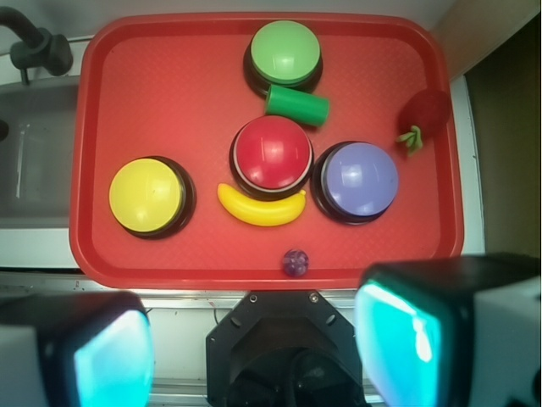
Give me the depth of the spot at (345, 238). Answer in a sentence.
I'd estimate 28.9 cm.
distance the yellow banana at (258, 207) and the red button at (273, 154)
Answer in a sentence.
It comes to 5.1 cm.
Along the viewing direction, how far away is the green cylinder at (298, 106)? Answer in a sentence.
It's roughly 26.9 cm from the lens.
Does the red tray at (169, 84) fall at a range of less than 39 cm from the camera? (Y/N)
Y
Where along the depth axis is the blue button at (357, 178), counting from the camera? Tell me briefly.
Looks like 25.9 cm.
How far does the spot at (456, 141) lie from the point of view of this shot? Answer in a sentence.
That's 28.4 cm.
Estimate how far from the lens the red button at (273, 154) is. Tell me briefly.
Maybe 25.9 cm.
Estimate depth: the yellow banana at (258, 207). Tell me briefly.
Depth: 26.8 cm.
